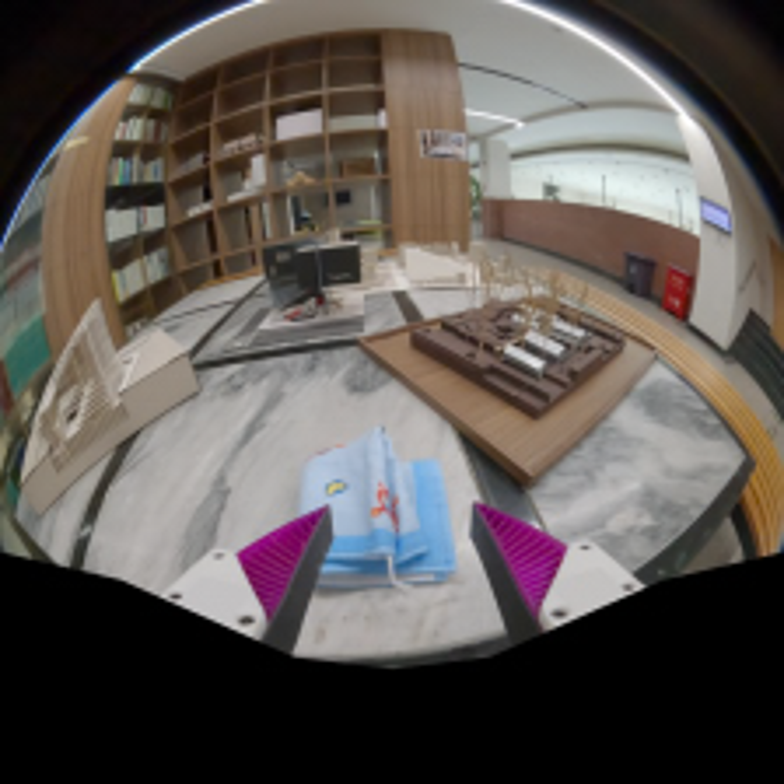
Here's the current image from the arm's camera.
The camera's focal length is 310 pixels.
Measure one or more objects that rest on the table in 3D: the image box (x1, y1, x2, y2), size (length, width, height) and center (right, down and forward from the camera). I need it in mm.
1. blue folded cloth: [301, 427, 444, 570], [136, 120, 68], [-21, 104, 266] mm

